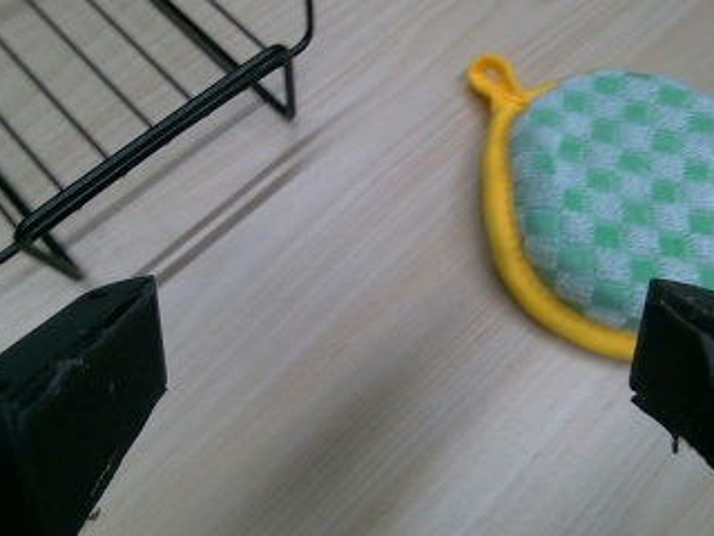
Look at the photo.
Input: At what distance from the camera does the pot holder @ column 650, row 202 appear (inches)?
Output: 6.8 inches.
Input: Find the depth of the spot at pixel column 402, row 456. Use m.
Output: 0.164 meters.
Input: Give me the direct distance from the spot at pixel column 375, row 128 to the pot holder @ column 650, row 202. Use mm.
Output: 109 millimeters.
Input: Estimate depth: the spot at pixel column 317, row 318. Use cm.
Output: 17.9 centimeters.
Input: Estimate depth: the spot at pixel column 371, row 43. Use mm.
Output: 224 millimeters.
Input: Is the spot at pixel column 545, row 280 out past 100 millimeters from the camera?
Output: Yes.
